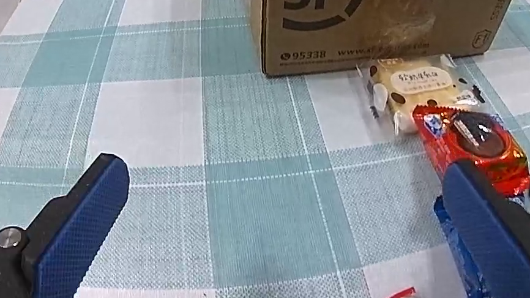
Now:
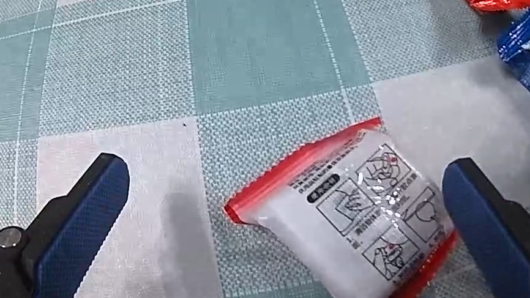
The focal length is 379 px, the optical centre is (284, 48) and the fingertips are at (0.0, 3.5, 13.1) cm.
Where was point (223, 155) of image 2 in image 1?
out of view
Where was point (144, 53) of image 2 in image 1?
[168, 229]
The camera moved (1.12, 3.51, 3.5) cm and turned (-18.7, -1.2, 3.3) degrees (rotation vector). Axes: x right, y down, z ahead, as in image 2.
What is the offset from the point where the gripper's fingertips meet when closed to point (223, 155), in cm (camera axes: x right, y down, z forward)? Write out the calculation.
Same point in image 1: out of view, so can't triangulate
Depth ≈ 14.4 cm
Right of the camera ≈ -2.4 cm
Down from the camera ≈ 4.2 cm
Offset = (right, down, depth) − fingertips = (-2.4, 4.2, 14.4) − (0.0, 3.5, 13.1) = (-2.4, 0.7, 1.3) cm
Between the fingers? maybe
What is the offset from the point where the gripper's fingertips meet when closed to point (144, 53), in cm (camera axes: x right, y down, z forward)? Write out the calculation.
Same point in image 1: (168, 229)
Lens distortion: too large to triangulate
Depth ≈ 16.9 cm
Right of the camera ≈ -6.5 cm
Down from the camera ≈ 0.2 cm
Offset = (right, down, depth) − fingertips = (-6.5, 0.2, 16.9) − (0.0, 3.5, 13.1) = (-6.5, -3.3, 3.8) cm
Between the fingers? no
